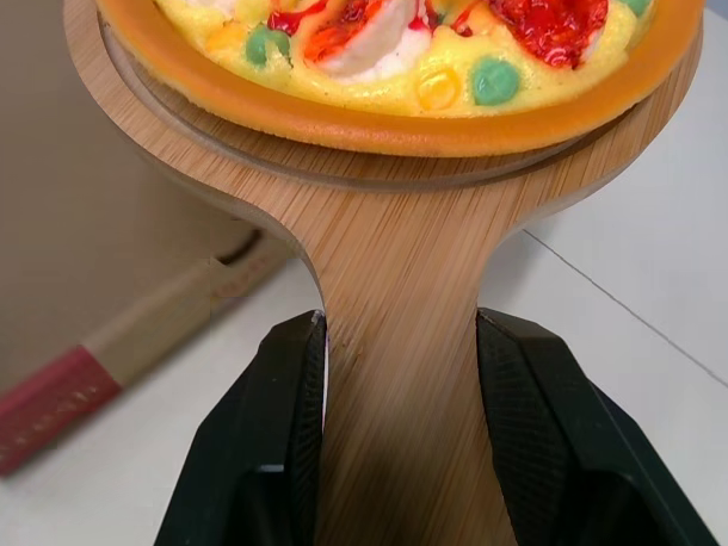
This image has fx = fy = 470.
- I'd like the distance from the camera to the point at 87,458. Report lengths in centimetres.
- Around 16.6 centimetres.
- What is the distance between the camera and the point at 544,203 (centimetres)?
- Around 11.0 centimetres.
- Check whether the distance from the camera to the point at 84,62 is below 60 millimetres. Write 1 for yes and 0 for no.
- 0
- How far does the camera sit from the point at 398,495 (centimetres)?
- Around 8.3 centimetres.
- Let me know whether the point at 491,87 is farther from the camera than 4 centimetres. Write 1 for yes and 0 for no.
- 1
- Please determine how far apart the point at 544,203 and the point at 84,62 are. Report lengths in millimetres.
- Around 127 millimetres.
